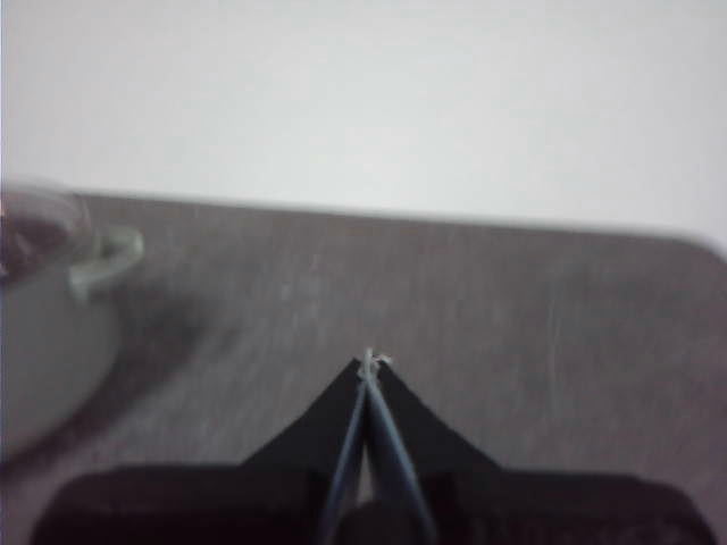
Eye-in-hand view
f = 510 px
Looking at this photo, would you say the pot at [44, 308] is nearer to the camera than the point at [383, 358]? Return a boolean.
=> true
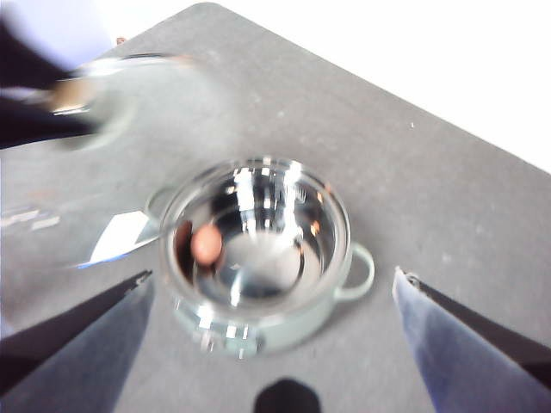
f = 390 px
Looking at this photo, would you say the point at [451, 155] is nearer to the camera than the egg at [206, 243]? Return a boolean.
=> false
